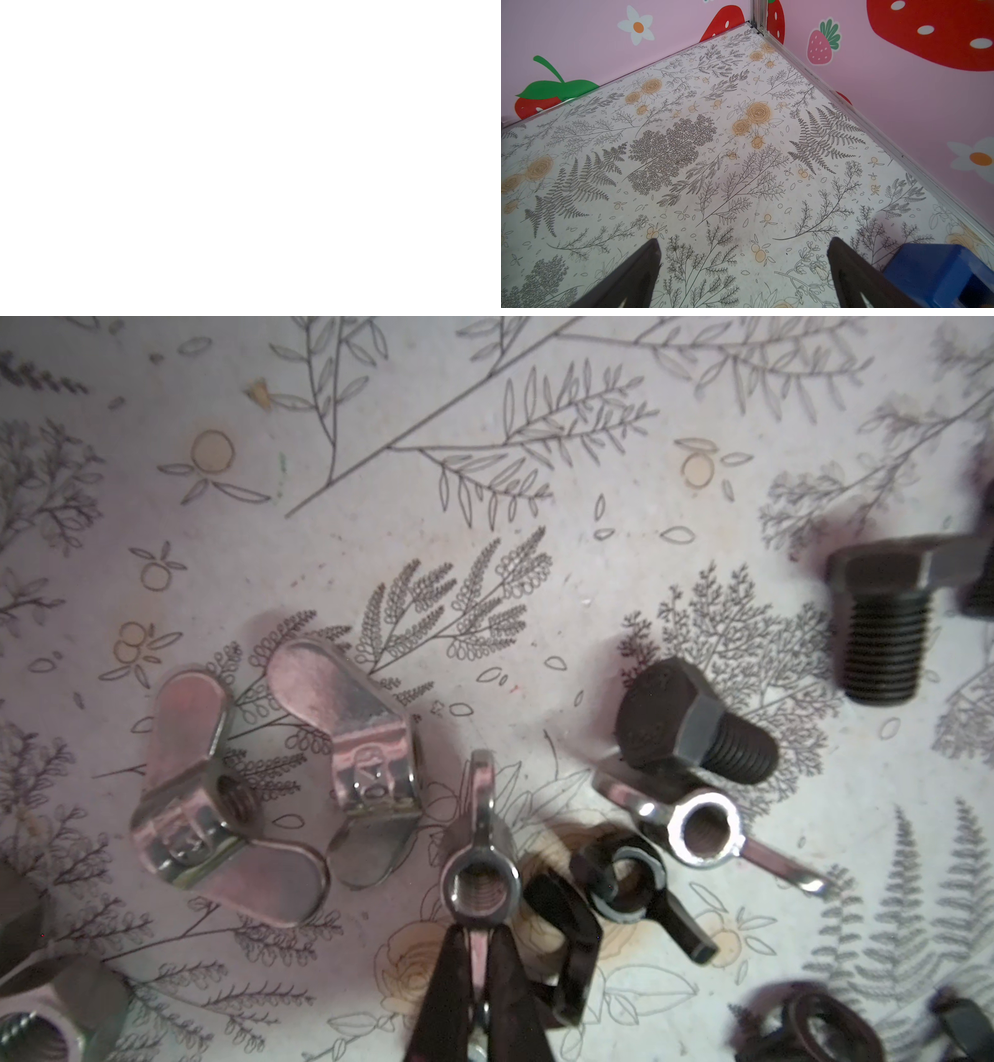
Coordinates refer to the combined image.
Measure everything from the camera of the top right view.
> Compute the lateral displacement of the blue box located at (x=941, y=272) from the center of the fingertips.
Right 164mm
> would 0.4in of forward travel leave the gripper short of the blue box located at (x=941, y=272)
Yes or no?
Yes
